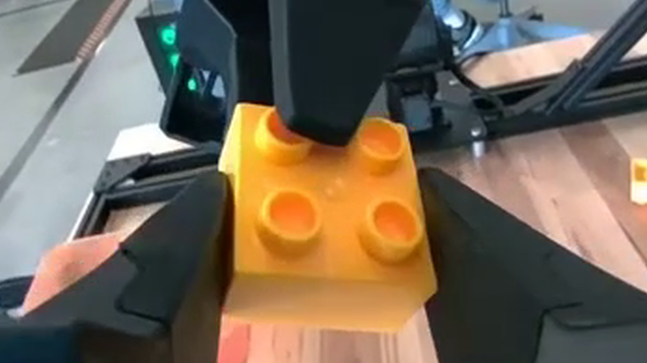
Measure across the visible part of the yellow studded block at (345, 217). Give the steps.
Physical span ≈ 2.9 cm
Endpoints: (235, 217), (422, 217)
Span in the image = 422 - 235 = 187 px
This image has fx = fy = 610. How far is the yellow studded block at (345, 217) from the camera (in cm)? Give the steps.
Depth = focal length × physical span / span in the image = 610 × 2.9 / 187 = 9.5 cm
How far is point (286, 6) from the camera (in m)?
0.107
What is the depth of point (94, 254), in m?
0.569
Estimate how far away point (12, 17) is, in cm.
506.7
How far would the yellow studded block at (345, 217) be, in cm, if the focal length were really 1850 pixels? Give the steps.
Depth = focal length × physical span / span in the image = 1850 × 2.9 / 187 = 28.7 cm
